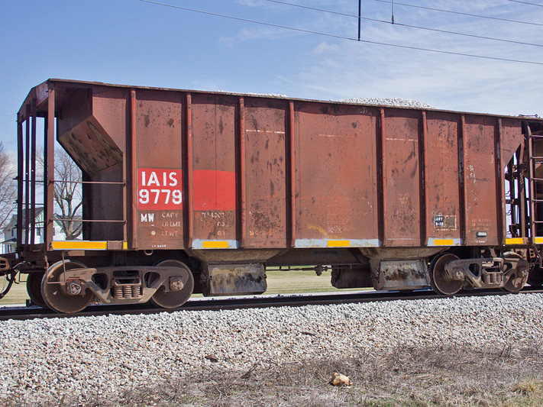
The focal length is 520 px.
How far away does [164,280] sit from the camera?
328 inches

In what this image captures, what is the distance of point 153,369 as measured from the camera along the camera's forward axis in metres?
5.85

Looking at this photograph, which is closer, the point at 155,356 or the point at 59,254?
the point at 155,356

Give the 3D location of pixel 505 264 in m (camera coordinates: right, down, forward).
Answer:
(4.78, 1.25, 10.53)

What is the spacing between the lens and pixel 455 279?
9.97m

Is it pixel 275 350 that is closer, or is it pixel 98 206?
pixel 275 350

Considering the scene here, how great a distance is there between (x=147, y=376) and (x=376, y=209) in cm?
543

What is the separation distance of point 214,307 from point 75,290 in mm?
2121

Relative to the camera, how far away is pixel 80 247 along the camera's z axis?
794 centimetres

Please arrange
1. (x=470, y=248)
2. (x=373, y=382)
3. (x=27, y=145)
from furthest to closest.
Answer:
1. (x=470, y=248)
2. (x=27, y=145)
3. (x=373, y=382)

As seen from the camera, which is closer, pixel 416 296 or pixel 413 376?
pixel 413 376

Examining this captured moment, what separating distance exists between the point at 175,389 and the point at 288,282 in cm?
1772

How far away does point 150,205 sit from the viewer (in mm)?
8339

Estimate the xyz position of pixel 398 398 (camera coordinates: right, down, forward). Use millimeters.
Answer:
(1288, 1978, 5264)

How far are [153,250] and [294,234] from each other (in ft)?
7.81

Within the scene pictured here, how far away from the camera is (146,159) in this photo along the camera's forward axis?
840cm

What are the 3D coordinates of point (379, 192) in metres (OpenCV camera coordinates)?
(2.01, -0.21, 9.69)

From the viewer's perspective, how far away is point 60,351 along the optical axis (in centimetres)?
577

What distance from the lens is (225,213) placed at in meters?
8.76

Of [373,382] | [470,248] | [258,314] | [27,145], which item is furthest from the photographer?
[470,248]

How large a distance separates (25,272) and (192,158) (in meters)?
3.31

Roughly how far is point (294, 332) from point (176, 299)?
248cm

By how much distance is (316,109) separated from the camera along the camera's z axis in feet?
30.8
